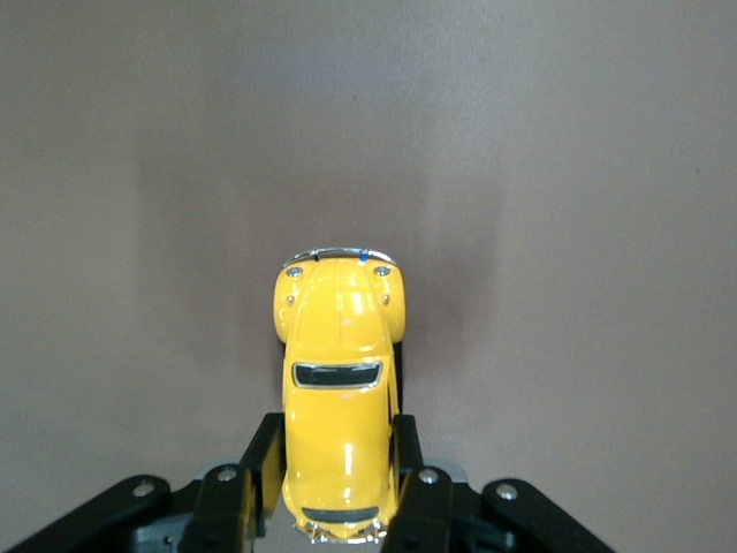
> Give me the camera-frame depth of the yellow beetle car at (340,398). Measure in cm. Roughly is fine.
14 cm
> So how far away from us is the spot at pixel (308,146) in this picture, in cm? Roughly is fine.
16 cm
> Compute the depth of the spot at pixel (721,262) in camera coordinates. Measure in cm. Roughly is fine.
16 cm
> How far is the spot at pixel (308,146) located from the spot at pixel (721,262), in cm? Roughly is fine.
16 cm
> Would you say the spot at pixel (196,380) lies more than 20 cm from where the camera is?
Nope
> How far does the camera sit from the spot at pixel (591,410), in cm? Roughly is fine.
17 cm
